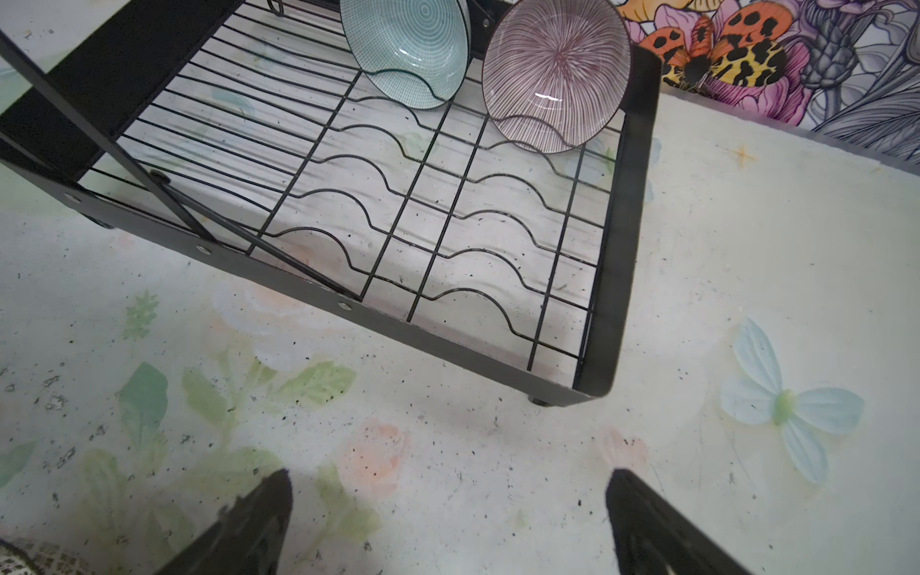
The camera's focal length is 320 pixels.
The teal bowl located at 407,39 is placed, relative to the pink-striped bowl located at 557,63, to the left in this shot.
The position of the teal bowl located at 407,39, relative to the dish rack located at 212,130 in the camera's left/right, up/down and forward/back directions, is 178 mm right, 77 mm up and 1 mm back.
Gripper direction (vertical, image) to get away from the pink-striped bowl located at 557,63: down.
